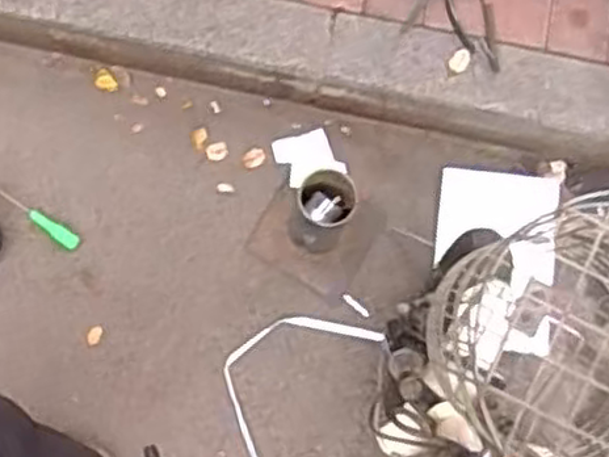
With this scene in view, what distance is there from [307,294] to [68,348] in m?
0.40

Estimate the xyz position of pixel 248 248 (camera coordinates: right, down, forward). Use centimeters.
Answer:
(-9.2, 3.4, 144.7)

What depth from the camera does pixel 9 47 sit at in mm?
1473

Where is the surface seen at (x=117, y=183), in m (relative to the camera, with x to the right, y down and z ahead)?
(-0.313, -0.076, 1.454)

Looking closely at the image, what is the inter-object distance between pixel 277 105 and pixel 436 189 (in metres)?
0.30

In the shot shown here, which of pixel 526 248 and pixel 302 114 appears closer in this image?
pixel 526 248

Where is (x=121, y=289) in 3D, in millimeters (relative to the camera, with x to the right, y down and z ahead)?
(-298, 99, 1414)

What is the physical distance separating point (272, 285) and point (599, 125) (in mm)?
575

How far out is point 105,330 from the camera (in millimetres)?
1398

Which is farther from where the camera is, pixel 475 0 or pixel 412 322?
pixel 475 0

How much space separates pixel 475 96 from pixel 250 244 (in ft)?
1.41

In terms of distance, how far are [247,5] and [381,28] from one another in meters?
0.22

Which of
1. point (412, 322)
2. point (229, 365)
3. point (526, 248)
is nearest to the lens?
point (526, 248)

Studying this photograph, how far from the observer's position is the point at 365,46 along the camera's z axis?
1.41 metres

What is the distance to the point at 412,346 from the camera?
1.16 m

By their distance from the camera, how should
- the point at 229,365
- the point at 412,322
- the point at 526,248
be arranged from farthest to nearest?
the point at 229,365
the point at 412,322
the point at 526,248

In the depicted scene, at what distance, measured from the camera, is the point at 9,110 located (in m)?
1.45

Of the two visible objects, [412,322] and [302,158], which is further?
[302,158]

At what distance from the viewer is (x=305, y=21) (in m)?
1.40

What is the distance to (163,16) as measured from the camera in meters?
1.39

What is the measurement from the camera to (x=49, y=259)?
1409mm

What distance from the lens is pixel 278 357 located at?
1.42m

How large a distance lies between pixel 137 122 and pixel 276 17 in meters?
0.30
